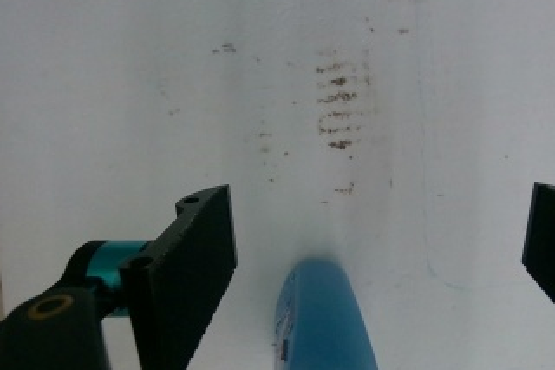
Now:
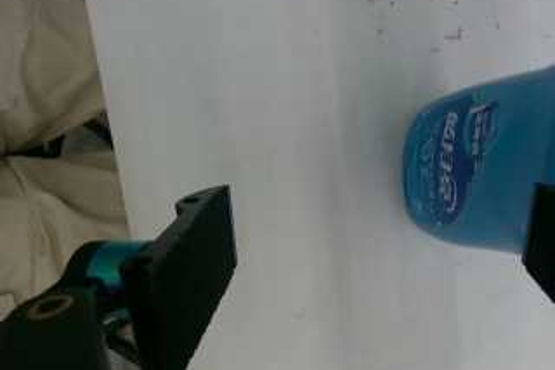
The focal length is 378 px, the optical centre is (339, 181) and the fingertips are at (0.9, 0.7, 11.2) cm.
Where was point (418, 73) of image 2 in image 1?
[305, 223]
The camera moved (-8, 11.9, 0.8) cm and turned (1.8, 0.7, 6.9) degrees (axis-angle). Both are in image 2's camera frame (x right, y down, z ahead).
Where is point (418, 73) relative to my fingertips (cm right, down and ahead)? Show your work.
In image 1: (305, 223)
Lens distortion: small
Without the rotation = (305, 223) rotated by (-1.8, -0.7, -6.9) degrees = (306, 239)
Shift in y = 239 − 73 = 166 px
Pixels from centre = 239 − 181 = 58 px
Depth = (focal length × move down − pixels from centre × move ahead) / shift = (378 × 11.9 − 58 × 0.8) / 166 = (4498.2 − 46.4) / 166 = 4451.8 / 166 = 26.8 cm
Right of the camera = (x − centre x) × depth / focal length = (418 − 339) × 26.8 / 378 = 5.6 cm
Down from the camera = (y − centre y) × depth / focal length = (73 − 181) × 26.8 / 378 = -7.7 cm
From the fingertips = (right, down, depth) − fingertips = (5.6, -7.7, 26.8) − (0.9, 0.7, 11.2) = (4.7, -8.4, 15.6) cm
Between the fingers? no
